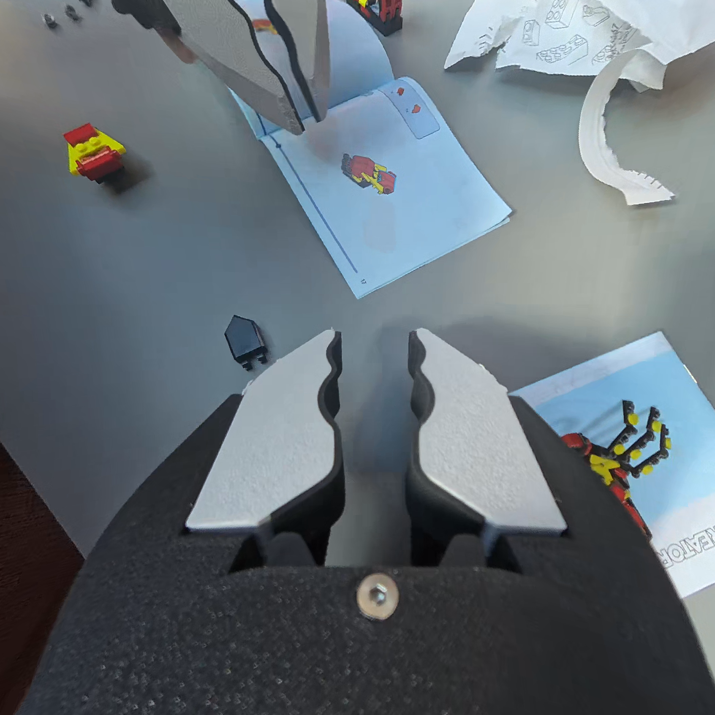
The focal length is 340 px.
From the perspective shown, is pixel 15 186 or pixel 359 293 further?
pixel 15 186

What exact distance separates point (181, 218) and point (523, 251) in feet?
0.654

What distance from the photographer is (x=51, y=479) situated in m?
0.164

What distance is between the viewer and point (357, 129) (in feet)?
0.703

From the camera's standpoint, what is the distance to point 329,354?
0.112 m

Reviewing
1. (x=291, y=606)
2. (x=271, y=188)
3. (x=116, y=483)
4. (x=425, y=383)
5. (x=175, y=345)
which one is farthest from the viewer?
(x=271, y=188)

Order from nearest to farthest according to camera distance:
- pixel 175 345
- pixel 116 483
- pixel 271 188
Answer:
pixel 116 483 < pixel 175 345 < pixel 271 188

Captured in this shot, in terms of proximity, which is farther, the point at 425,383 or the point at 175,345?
the point at 175,345

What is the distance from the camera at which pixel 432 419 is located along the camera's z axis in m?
0.084

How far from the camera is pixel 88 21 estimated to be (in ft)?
0.871

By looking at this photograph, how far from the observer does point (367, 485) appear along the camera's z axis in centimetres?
15.5

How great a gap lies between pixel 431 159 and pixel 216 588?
0.232 metres

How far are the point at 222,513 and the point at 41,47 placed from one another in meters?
0.372

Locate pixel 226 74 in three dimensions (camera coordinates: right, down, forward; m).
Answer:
(-0.055, -0.120, 0.150)

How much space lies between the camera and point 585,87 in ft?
0.733

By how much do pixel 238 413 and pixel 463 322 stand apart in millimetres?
129

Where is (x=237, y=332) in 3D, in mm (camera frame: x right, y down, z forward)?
(-60, -13, 176)

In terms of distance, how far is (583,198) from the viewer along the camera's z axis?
19.8 cm

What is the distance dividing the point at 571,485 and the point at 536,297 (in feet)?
0.450

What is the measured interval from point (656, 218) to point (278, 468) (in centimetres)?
24.9

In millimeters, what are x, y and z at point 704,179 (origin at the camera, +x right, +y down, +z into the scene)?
(214, -109, 197)

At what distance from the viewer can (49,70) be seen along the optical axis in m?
0.251

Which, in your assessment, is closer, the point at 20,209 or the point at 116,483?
the point at 116,483
